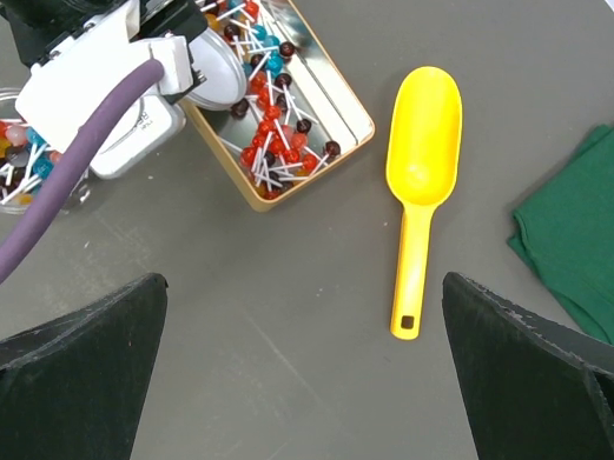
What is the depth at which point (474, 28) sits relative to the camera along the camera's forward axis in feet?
1.516

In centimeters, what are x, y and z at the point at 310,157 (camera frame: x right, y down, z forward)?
(0.3, -6.3, 39.7)

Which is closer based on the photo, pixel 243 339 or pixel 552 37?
pixel 243 339

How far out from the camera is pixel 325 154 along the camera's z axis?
0.405m

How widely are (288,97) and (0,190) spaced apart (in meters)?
0.227

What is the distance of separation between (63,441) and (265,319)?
0.978ft

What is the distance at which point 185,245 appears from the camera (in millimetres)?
378

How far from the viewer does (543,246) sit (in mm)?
425

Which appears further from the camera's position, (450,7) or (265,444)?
(450,7)

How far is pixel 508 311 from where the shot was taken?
0.110 m

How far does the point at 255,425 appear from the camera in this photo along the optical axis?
1.224 ft

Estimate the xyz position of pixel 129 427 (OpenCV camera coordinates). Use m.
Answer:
(-0.046, 0.051, 0.120)

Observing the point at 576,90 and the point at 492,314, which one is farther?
the point at 576,90

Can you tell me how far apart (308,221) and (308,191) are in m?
0.027

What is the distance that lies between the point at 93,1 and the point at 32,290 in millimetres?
235

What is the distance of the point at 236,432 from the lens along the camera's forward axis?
0.369 metres

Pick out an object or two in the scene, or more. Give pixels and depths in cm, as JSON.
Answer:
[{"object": "scoop", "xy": [422, 160], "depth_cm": 38.8}]

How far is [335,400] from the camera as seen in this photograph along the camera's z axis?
0.389m
